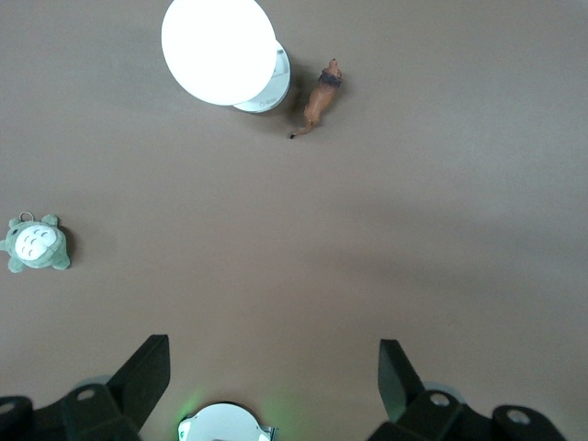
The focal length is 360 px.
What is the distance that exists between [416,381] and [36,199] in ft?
2.344

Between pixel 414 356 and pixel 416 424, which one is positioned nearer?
pixel 416 424

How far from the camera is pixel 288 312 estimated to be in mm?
671

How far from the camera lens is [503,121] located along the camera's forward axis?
593 millimetres

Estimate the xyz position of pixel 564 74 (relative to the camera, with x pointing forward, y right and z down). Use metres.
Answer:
(0.576, 0.436, -0.244)

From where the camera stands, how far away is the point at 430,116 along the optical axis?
591 millimetres

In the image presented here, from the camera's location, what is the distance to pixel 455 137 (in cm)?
59.9

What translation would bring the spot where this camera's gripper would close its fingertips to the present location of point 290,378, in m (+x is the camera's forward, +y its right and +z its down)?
(0.540, -0.002, 0.245)

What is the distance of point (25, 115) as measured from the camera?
587 mm

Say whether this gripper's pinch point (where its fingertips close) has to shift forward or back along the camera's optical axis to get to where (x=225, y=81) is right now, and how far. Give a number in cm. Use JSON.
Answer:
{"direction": "forward", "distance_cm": 20.4}

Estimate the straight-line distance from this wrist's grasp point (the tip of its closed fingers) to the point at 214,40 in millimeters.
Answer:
322

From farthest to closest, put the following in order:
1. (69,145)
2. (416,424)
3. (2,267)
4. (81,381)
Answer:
(81,381), (2,267), (69,145), (416,424)

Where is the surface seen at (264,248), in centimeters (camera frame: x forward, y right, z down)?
(64.2, -5.9, 4.3)

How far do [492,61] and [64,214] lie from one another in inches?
30.41

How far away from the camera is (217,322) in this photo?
26.64 inches

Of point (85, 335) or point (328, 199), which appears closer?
point (328, 199)

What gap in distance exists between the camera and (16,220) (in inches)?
24.67

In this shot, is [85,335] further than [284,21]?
Yes

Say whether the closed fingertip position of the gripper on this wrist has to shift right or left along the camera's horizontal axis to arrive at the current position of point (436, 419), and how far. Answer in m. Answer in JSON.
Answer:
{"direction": "right", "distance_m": 0.048}

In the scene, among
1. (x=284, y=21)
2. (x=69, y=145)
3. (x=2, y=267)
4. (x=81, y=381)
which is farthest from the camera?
(x=81, y=381)

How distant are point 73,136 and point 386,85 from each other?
1.738 ft

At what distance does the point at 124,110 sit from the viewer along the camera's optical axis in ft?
1.924

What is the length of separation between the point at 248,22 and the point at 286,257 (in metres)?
0.391

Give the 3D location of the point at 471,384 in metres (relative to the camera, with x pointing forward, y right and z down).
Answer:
(0.707, 0.350, 0.320)

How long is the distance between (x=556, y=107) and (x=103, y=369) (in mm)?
957

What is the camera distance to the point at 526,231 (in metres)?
0.637

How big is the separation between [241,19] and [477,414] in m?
0.383
